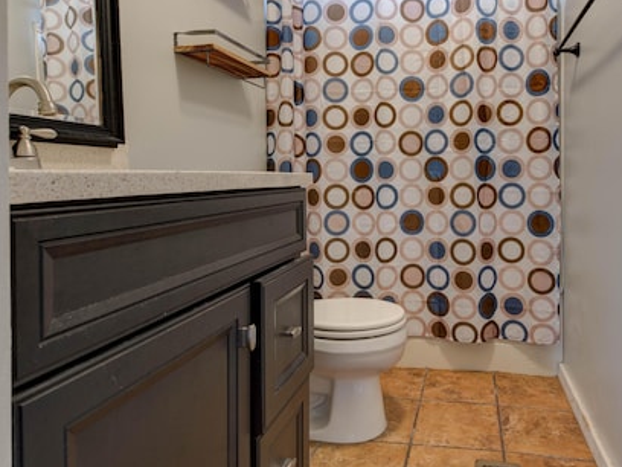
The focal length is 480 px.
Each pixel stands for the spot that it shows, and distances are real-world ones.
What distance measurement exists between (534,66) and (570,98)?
23 cm

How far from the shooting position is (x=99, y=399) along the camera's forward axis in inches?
22.3

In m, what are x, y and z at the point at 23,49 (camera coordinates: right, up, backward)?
(-0.62, 0.40, -1.11)

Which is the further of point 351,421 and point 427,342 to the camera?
point 427,342

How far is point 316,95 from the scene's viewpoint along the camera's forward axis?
2.21 metres

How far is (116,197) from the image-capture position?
59cm

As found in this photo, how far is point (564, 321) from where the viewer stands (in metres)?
2.03

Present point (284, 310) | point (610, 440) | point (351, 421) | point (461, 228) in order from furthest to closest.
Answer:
point (461, 228) → point (351, 421) → point (610, 440) → point (284, 310)

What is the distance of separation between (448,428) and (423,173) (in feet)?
3.44

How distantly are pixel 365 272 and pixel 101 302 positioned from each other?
175cm

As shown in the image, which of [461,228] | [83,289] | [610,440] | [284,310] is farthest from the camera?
[461,228]

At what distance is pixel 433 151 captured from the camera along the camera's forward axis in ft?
6.86

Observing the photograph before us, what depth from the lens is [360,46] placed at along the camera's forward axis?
212 centimetres

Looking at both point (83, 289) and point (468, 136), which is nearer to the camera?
point (83, 289)

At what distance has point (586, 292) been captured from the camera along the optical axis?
5.41 ft

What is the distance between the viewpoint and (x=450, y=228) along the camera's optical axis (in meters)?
2.11

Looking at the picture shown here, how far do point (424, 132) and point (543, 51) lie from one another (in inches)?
24.1

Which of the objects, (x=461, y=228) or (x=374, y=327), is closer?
(x=374, y=327)

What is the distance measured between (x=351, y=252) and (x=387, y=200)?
0.98 ft

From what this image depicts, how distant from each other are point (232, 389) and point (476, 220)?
1531 millimetres

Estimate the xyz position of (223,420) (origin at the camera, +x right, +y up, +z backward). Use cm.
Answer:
(-14, -30, -83)

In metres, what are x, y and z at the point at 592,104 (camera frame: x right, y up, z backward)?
(0.95, 0.43, -1.48)

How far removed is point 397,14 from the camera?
80.9 inches
